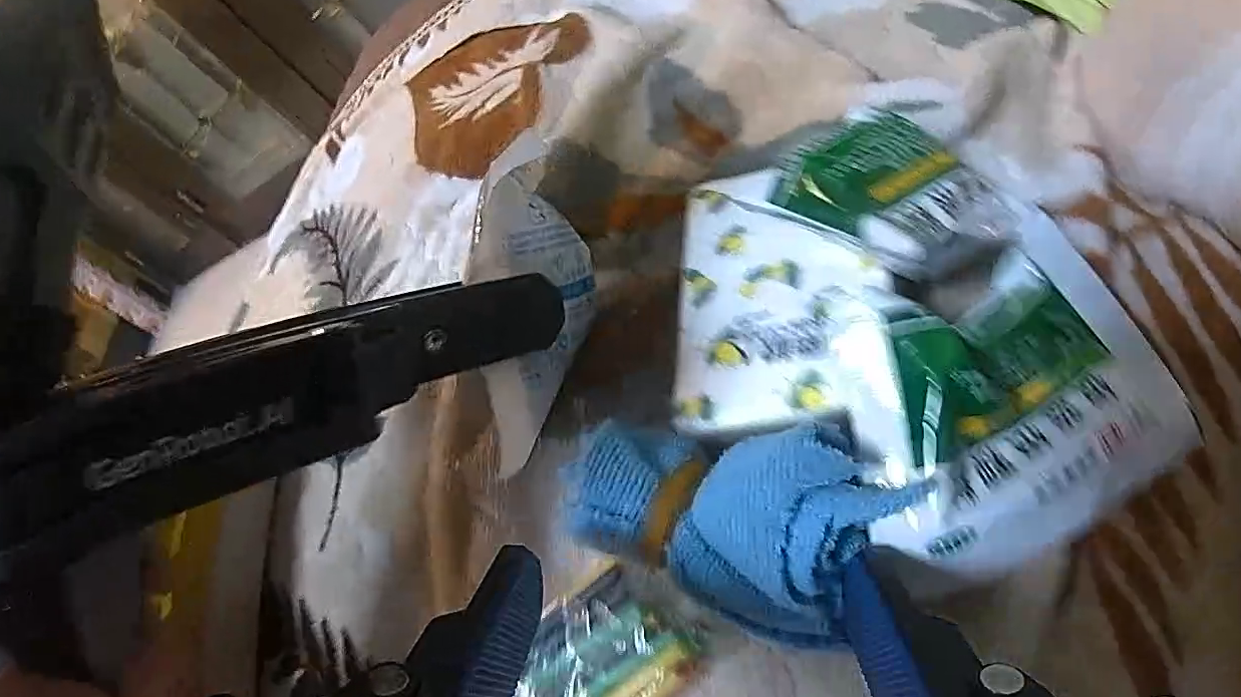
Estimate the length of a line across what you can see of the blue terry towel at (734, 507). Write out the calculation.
Physical size ≈ 3.6 cm
Endpoints: (690, 591), (774, 433)
Apparent size = √((774 - 690)² + (591 - 433)²) = 179 px
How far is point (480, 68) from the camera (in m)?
0.277
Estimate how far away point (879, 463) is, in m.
0.119
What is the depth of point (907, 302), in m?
0.123
